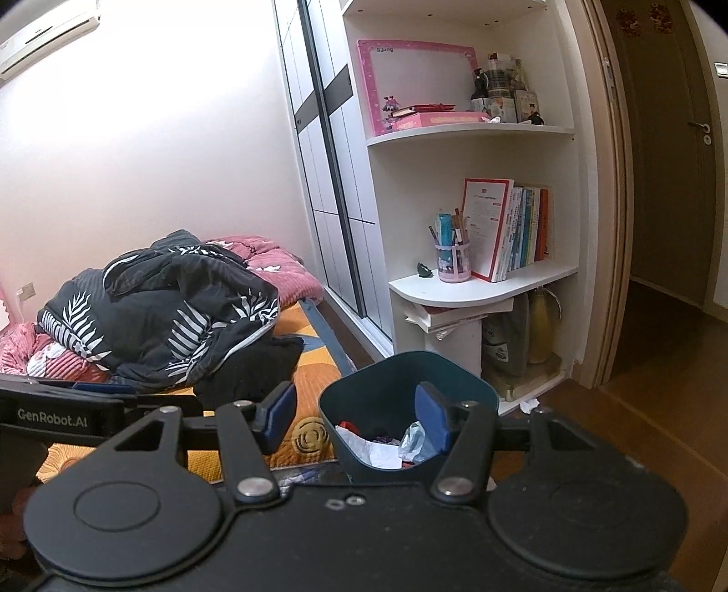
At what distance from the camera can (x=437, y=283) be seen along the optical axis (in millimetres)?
894

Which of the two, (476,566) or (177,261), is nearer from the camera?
(476,566)

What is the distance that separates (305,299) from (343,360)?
1.079ft

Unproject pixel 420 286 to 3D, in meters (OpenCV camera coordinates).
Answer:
(0.165, -0.067, 0.897)

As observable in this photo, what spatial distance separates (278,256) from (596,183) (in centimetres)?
122.5

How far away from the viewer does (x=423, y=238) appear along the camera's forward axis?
3.095 ft

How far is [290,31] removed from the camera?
1.182 metres

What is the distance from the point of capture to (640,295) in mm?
1373

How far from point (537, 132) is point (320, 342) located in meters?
0.763

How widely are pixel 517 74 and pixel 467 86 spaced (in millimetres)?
161

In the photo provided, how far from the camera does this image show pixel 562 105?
68.3 centimetres

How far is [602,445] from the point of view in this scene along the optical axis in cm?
6.1

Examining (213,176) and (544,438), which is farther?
(213,176)

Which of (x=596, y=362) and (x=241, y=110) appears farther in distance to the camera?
(x=241, y=110)

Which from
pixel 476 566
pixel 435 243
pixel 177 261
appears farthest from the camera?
pixel 435 243

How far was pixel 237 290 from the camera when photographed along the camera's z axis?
76.2 cm

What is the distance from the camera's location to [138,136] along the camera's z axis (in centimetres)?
138.7

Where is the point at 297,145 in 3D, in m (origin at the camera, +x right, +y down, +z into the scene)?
(-0.324, -0.883, 1.632)

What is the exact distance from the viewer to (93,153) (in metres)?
1.311

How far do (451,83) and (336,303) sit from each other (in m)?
1.203

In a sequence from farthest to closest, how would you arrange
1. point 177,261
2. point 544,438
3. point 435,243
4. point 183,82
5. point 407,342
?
point 183,82 > point 407,342 > point 435,243 > point 177,261 > point 544,438

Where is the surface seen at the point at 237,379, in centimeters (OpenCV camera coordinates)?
(-22.8, 12.9, 60.3)

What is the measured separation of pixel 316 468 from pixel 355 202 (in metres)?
0.942
